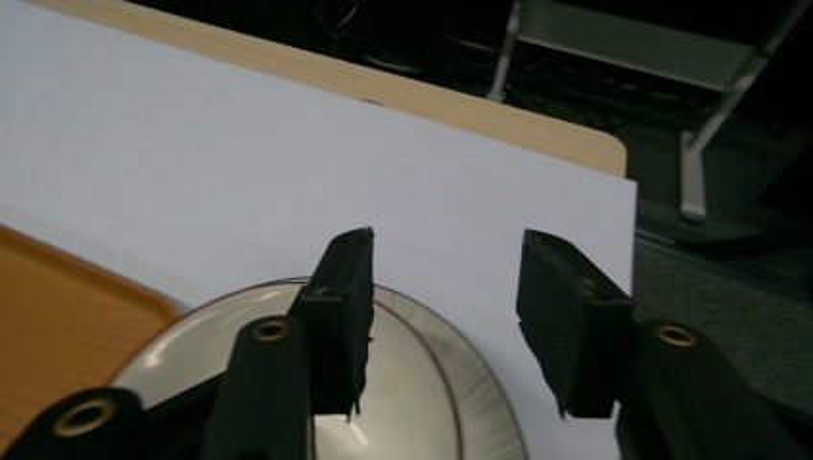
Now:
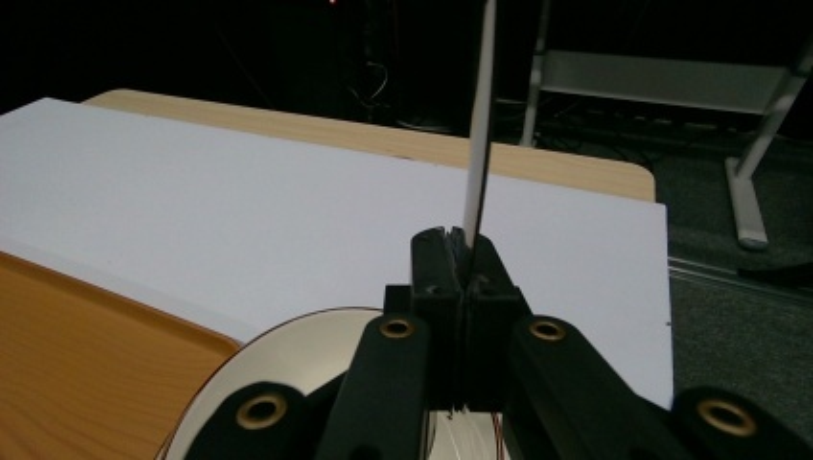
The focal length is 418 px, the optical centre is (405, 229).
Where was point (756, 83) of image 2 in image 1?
[723, 59]
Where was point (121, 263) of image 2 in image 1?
[33, 197]
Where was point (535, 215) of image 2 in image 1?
[507, 181]
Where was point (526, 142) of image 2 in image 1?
[495, 94]
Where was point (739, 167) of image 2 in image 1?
[692, 141]
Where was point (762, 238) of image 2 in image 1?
[701, 212]
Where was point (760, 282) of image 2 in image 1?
[692, 252]
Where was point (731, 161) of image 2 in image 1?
[686, 135]
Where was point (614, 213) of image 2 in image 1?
[586, 186]
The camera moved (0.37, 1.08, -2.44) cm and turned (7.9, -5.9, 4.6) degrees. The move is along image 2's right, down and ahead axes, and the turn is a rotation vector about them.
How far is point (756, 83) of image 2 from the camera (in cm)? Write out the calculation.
In image 1: (723, 59)
Lens distortion: small
Corrected for the turn = (723, 59) rotated by (-7.9, 5.9, -4.6) degrees = (764, 85)
Parallax in x = 764 - 756 = 8 px, too small to triangulate
Depth: about 131.2 cm
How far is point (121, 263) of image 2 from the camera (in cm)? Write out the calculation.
In image 1: (33, 197)
Lens distortion: small
Corrected for the turn = (33, 197) rotated by (-7.9, 5.9, -4.6) degrees = (104, 281)
Parallax in y = 281 - 263 = 18 px
Pixels from centre = 281 - 229 = 52 px
Depth = (focal length * move down - pixels from centre * move ahead) / parallax = (418 * 1.08 - 52 * (-2.44)) / 18 = (451.44 - (-126.88)) / 18 = 578.32 / 18 = 32.1 cm
